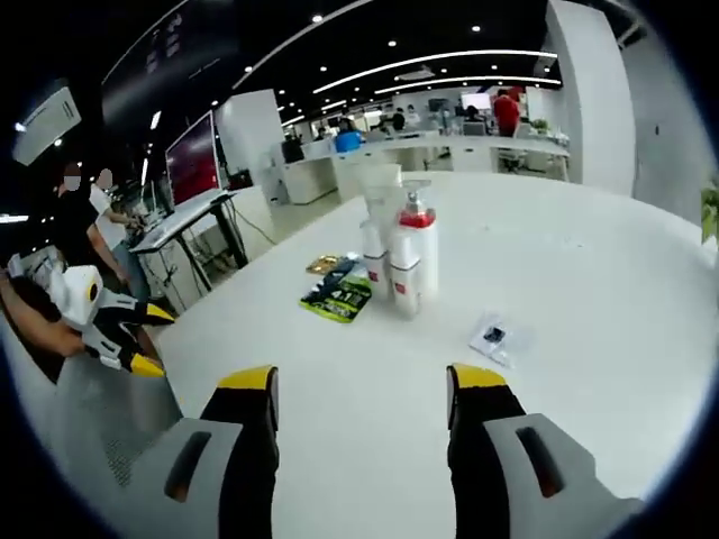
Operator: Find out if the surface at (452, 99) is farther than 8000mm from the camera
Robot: No
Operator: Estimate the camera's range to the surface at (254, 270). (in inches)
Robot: 20.6
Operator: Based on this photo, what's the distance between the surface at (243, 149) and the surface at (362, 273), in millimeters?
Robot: 4511
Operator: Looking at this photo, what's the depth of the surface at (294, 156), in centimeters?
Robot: 339.5
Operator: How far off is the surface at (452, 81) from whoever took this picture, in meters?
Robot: 4.169
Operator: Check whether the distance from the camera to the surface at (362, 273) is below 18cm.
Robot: No
